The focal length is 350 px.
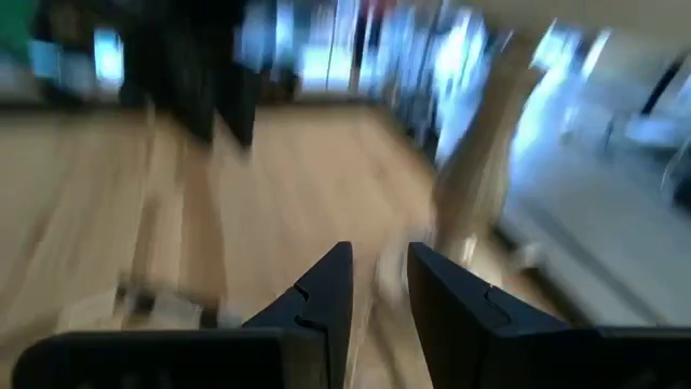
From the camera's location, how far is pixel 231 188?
1.533 ft

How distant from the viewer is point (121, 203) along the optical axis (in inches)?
16.36

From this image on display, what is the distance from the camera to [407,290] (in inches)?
12.77

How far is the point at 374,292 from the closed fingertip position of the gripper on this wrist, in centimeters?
26.2

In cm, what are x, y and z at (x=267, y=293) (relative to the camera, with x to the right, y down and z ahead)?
(-8.2, 9.5, 34.1)

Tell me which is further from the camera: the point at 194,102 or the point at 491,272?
the point at 491,272

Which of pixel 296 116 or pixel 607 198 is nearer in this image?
pixel 296 116

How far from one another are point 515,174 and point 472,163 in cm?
241.9

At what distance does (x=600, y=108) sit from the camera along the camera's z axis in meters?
3.27

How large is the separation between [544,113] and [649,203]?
1.36 metres

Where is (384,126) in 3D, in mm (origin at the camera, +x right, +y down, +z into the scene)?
(65, -134, 685)

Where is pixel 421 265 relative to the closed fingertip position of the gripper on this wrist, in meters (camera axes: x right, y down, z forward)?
(0.007, -0.001, -0.020)

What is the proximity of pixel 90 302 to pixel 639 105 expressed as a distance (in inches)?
158.71

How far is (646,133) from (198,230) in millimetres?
3626

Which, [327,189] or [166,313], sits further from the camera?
[327,189]

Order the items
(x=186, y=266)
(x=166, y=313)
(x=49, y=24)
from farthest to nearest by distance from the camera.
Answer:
(x=186, y=266), (x=166, y=313), (x=49, y=24)

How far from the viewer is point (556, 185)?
7.817 feet

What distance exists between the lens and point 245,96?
257 mm

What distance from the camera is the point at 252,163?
0.52 m

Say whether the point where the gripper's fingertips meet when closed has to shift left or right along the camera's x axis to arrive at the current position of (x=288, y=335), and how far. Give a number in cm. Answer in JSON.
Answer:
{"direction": "left", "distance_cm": 1.7}

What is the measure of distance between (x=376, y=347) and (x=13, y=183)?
47.0 cm

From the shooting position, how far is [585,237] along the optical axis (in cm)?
197.4

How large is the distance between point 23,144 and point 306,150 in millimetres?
396

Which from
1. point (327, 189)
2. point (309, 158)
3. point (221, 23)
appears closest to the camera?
point (221, 23)

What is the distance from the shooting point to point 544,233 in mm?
1961

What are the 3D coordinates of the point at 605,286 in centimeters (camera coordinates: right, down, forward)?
(123.3, 44.4, 168.7)

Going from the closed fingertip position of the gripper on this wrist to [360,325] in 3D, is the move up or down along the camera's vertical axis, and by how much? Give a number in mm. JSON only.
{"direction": "down", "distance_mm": 103}
